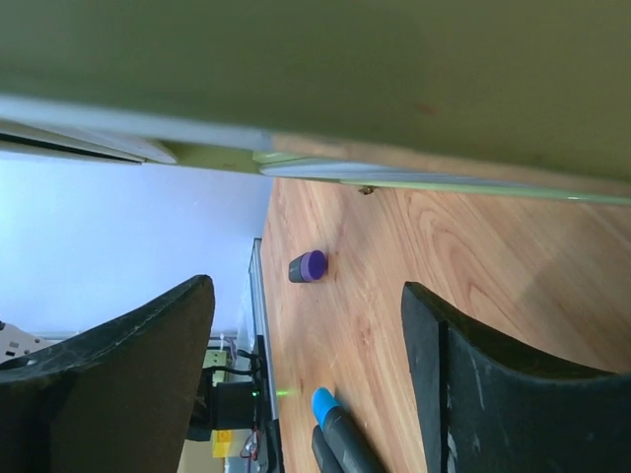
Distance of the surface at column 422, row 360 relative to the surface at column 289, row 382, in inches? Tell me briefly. Looks like 15.4 inches.
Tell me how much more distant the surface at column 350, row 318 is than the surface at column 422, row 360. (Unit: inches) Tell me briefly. Around 7.7 inches, I think.
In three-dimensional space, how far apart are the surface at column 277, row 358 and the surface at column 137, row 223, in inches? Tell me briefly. About 14.9 inches apart.
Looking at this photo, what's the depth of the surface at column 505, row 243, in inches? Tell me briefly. The camera is 6.2 inches from the surface at column 505, row 243.
